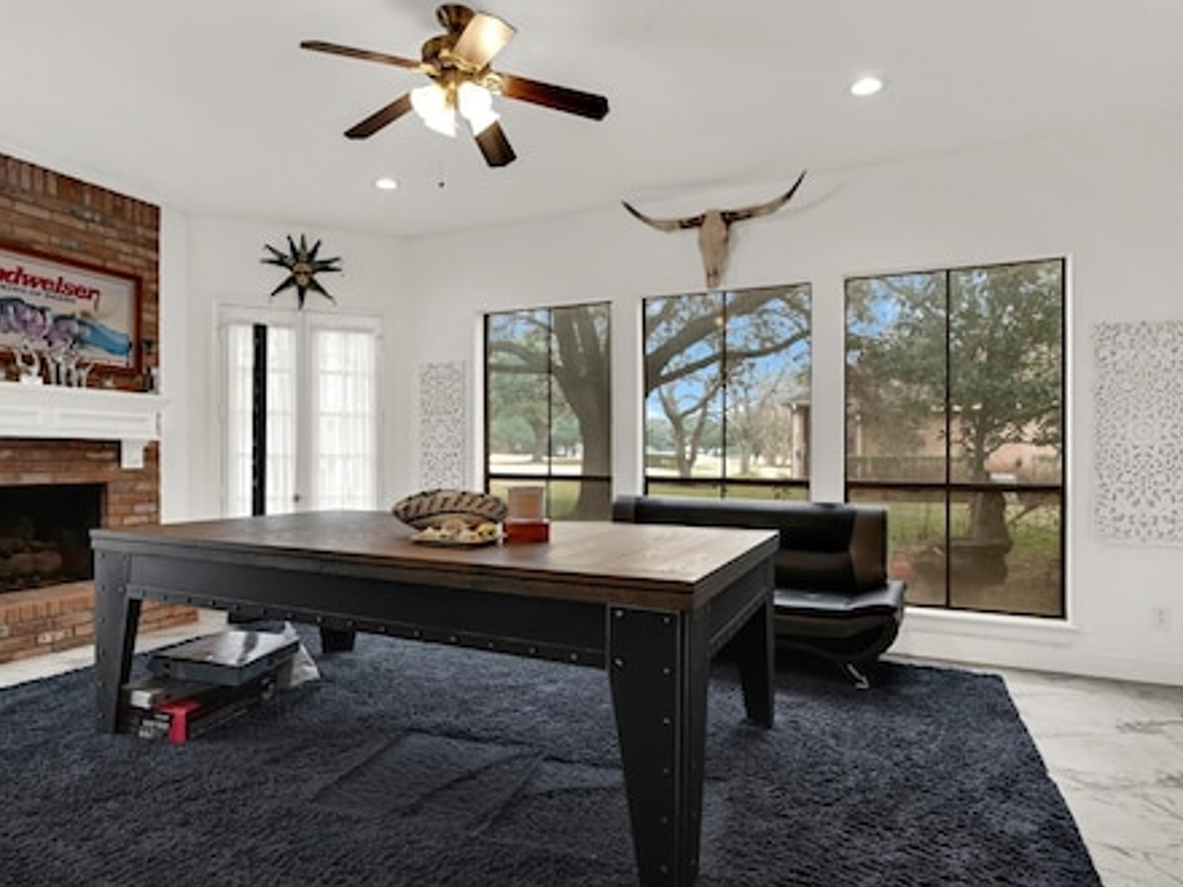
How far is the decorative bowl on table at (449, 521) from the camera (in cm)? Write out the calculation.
Edge pixels: (391, 513), (505, 519)
Actual size ≈ 38.3 cm
Size in pixels = √((505 - 391)² + (519 - 513)²) = 114 px
Focal length ≈ 760 px
Depth = focal length × actual size / size in pixels = 760 × 38.3 / 114 = 255.3 cm
